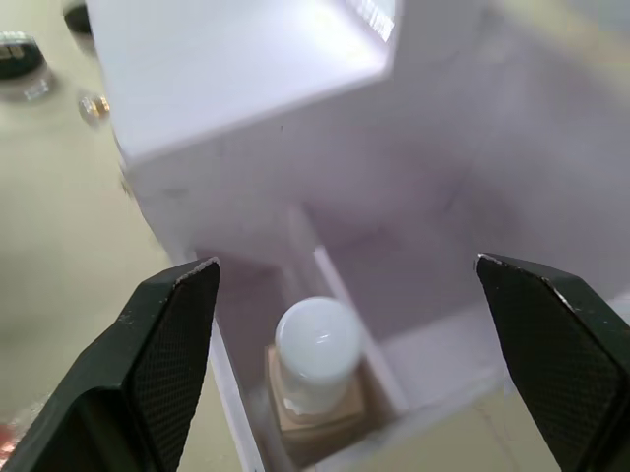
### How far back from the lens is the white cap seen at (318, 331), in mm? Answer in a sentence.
Along the camera's viewing axis, the white cap seen at (318, 331) is 111 mm out.

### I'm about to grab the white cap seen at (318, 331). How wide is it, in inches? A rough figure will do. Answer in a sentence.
To grasp the white cap seen at (318, 331), the gripper must open about 1 in.

